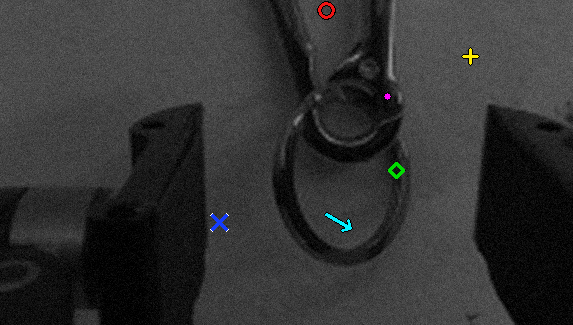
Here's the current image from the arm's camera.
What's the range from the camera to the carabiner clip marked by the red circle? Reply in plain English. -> That's 11.6 cm.
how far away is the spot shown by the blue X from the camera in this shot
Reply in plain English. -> Somewhere near 11.9 cm.
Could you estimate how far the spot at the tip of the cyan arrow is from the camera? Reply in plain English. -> I'd estimate 12.3 cm.
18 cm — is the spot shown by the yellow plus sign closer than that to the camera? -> yes
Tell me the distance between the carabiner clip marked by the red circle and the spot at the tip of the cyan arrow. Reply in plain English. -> Roughly 4.0 cm in a straight line.
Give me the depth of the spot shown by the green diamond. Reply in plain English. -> I'd say 12.2 cm.
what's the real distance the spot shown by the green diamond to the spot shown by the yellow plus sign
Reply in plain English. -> Close to 2.5 cm.
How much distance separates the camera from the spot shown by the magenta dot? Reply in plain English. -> 11.4 cm, roughly.
